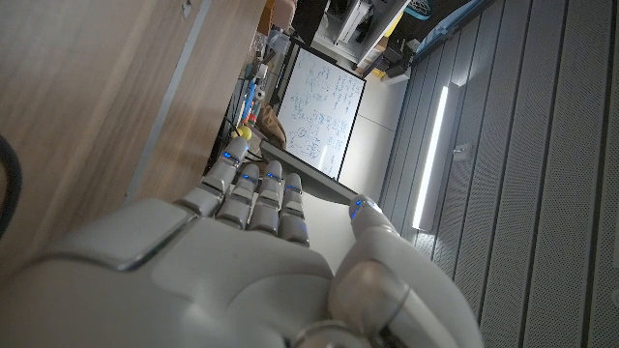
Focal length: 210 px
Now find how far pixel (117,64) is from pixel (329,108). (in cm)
228.6 cm.
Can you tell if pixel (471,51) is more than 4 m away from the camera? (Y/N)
N.
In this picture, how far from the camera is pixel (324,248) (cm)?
240.3 cm.
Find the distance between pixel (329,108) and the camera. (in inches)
91.3 in.
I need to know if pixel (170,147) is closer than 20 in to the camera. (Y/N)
Y.
